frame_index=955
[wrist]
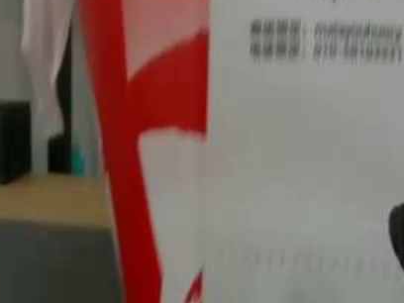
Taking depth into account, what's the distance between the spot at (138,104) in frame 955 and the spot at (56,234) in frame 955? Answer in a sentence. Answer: Going straight from the spot at (138,104) in frame 955 to the spot at (56,234) in frame 955 covers 0.414 m.
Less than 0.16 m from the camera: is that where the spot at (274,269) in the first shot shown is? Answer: No.
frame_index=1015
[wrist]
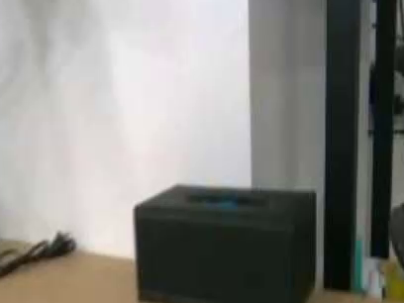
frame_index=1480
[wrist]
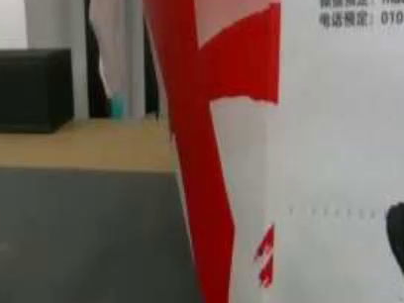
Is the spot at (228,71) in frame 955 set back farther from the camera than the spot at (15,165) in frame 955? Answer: No.
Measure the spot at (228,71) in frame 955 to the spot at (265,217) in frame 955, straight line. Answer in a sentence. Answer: As the crow flies, the spot at (228,71) in frame 955 to the spot at (265,217) in frame 955 is 0.049 m.
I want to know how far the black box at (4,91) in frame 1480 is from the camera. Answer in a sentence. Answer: The camera sees the black box at (4,91) in frame 1480 at a depth of 0.769 m.
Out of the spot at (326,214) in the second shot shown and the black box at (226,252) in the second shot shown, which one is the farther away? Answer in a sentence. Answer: Checking the spot at (326,214) in the second shot shown against the black box at (226,252) in the second shot shown, the farther from the camera turns out to be the spot at (326,214) in the second shot shown.
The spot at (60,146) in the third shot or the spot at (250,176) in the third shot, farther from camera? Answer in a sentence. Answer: Out of the spot at (60,146) in the third shot and the spot at (250,176) in the third shot, the one further from the camera is the spot at (60,146) in the third shot.
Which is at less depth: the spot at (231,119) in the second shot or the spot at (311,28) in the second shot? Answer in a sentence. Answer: For the spot at (231,119) in the second shot versus the spot at (311,28) in the second shot, closer to the camera is the spot at (231,119) in the second shot.
